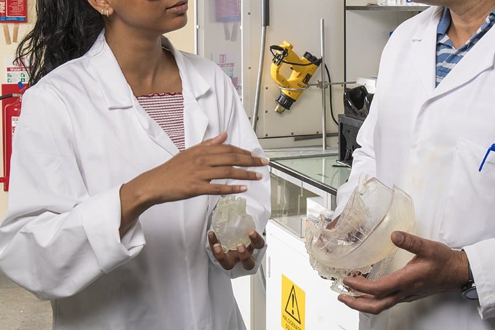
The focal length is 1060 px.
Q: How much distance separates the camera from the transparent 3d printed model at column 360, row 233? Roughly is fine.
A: 6 ft.
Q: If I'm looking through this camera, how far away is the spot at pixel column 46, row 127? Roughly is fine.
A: 6 ft.
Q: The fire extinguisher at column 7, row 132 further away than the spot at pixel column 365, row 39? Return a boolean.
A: True
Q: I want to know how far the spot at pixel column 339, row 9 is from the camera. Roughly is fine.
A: 11 ft.
